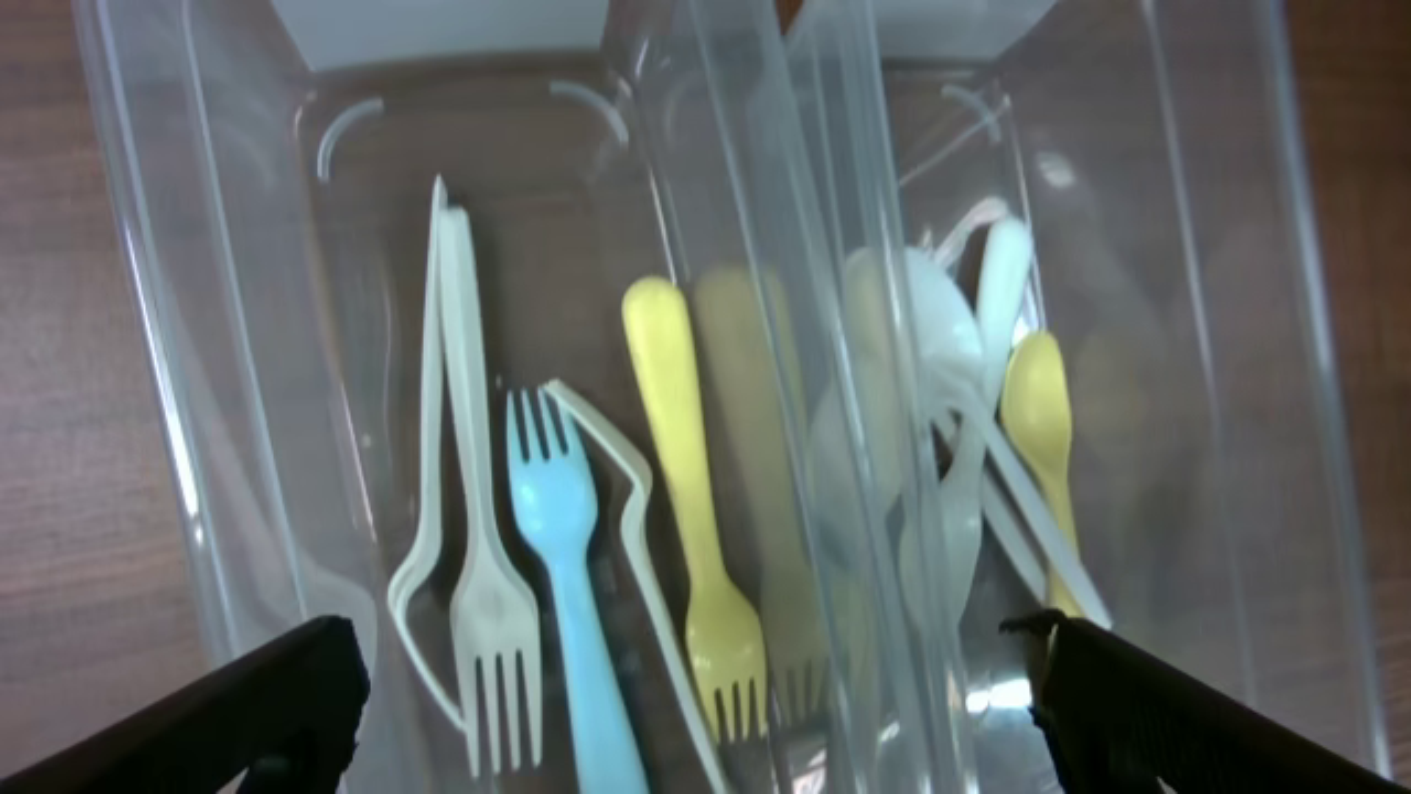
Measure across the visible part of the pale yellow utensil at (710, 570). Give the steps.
True size ≈ 16.0 cm
Opposite edges: (652, 279), (744, 737)
Size in pixels = sqrt((744 - 652)^2 + (737 - 279)^2) = 467 px
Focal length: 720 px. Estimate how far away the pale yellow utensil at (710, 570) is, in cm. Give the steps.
Distance from the camera = focal length * true size / size in pixels = 720 * 16.0 / 467 = 24.7 cm
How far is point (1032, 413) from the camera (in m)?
0.269
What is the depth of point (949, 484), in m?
0.257
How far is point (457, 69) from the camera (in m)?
0.231
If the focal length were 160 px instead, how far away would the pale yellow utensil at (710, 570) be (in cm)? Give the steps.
Distance from the camera = focal length * true size / size in pixels = 160 * 16.0 / 467 = 5.5 cm
